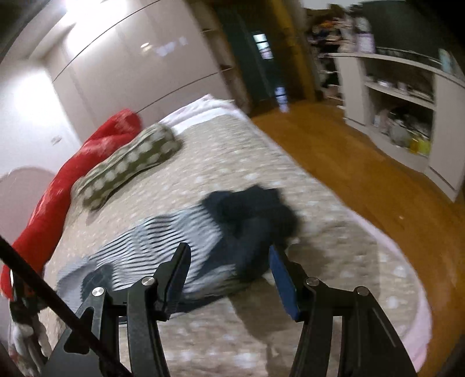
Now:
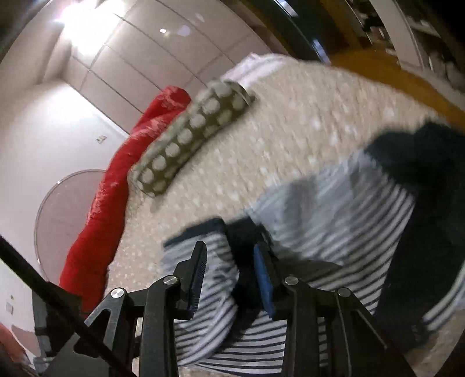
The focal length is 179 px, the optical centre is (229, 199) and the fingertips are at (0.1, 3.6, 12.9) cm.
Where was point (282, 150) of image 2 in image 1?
[174, 196]
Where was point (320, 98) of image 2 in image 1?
[213, 159]
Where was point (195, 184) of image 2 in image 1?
[120, 208]
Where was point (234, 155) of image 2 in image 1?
[149, 192]
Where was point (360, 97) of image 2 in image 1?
[240, 163]
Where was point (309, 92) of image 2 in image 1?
[211, 153]
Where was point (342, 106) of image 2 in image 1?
[221, 169]
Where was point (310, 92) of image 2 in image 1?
[211, 153]
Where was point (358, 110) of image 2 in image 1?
[230, 173]
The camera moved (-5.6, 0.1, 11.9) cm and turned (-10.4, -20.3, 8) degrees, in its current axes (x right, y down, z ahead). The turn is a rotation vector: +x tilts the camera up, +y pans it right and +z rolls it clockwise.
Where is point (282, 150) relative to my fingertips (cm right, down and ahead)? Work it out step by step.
Match in image 1: (174, 196)
Lens distortion: too large to triangulate
Depth by eye ~ 21.0 cm
Right of the camera ~ 6.7 cm
Down from the camera ~ -6.2 cm
From the fingertips = (right, down, depth) - fingertips = (6.7, -6.2, 21.0) - (0.1, 3.6, 12.9) = (6.6, -9.8, 8.1) cm
Would closing now pinch that exact spot? no
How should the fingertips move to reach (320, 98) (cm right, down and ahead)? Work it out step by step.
Match in image 1: (213, 159)
Lens distortion: too large to triangulate
Depth by eye ~ 19.9 cm
Right of the camera ~ 12.9 cm
Down from the camera ~ -14.5 cm
From the fingertips = (right, down, depth) - fingertips = (12.9, -14.5, 19.9) - (0.1, 3.6, 12.9) = (12.8, -18.1, 7.0) cm
Would closing now pinch that exact spot? no
